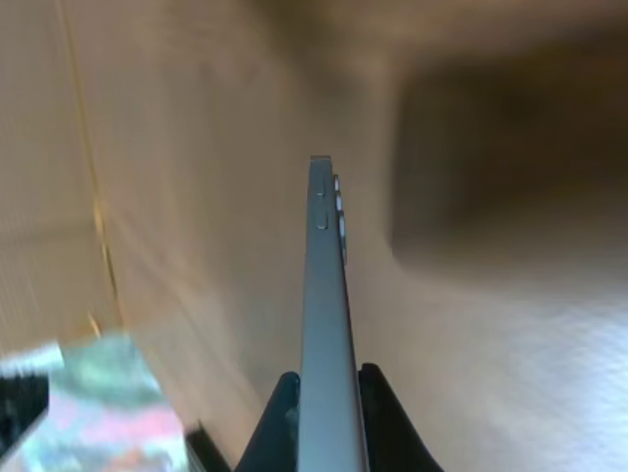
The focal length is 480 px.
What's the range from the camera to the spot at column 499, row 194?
0.15 m.
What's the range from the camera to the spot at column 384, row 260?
0.20 m.
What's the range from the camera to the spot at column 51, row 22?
0.64 m.
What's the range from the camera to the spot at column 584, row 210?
0.12 m.
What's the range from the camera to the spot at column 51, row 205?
0.72 m.
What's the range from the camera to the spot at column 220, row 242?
0.35 m.
